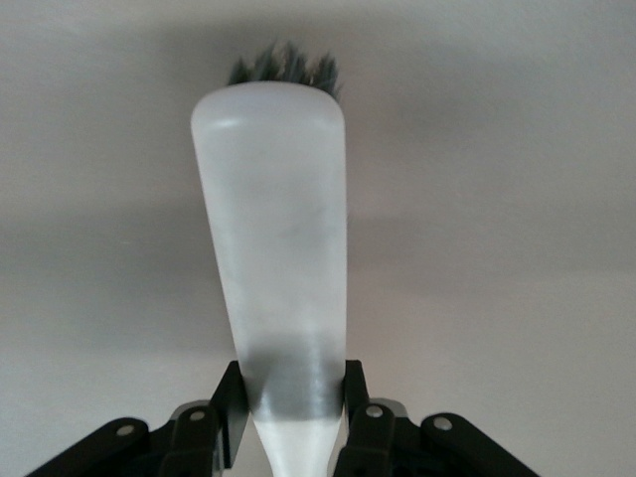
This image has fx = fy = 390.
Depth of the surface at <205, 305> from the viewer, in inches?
Around 8.4 in.

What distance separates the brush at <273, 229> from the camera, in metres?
Its depth is about 0.117 m.

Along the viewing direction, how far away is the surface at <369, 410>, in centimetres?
The camera is 11.6 cm from the surface at <369, 410>.

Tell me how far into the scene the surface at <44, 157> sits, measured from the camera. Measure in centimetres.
It's 18.7 cm away.

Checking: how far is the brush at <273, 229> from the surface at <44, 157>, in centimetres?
Roughly 14.5 cm.

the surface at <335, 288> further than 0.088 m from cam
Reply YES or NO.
YES.

